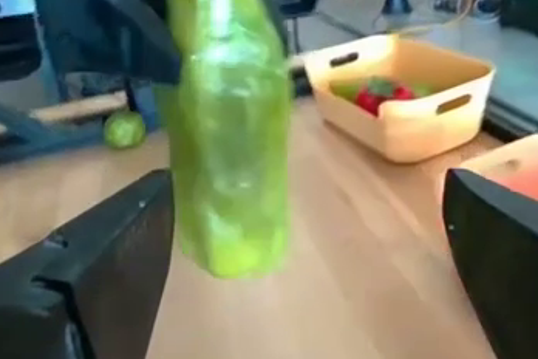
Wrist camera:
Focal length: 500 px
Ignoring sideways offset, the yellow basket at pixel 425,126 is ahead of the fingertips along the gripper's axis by 0.372 meters.
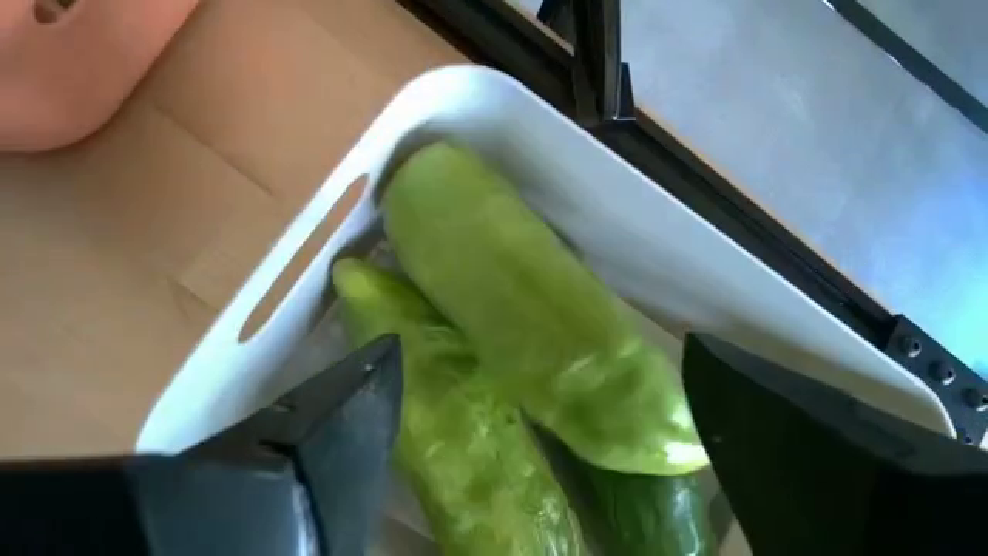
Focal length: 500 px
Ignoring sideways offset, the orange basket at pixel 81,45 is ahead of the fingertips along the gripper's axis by 0.070 meters.
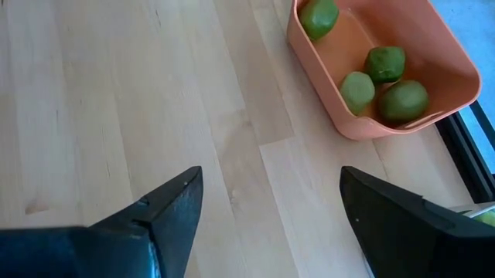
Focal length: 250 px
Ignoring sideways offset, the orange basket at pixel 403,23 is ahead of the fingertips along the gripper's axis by 0.238 meters.
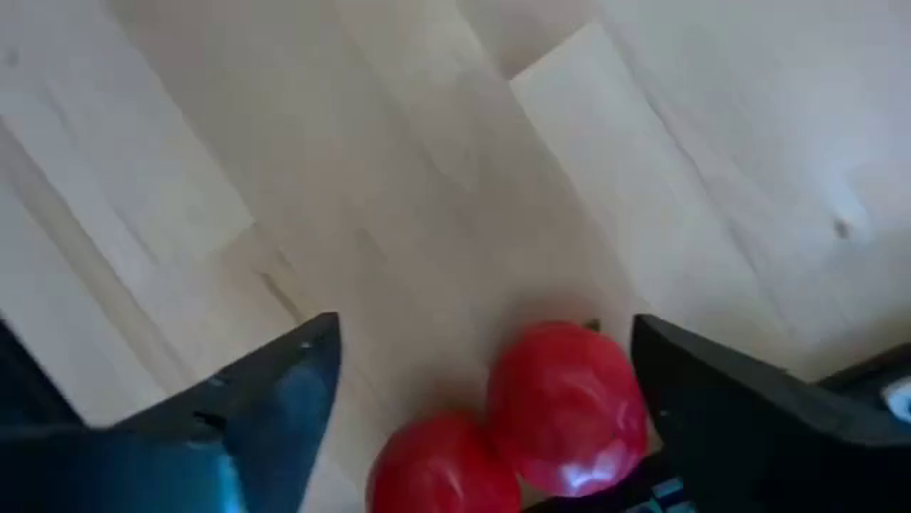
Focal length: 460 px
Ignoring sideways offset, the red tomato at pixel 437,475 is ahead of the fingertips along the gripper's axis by 0.050 meters.
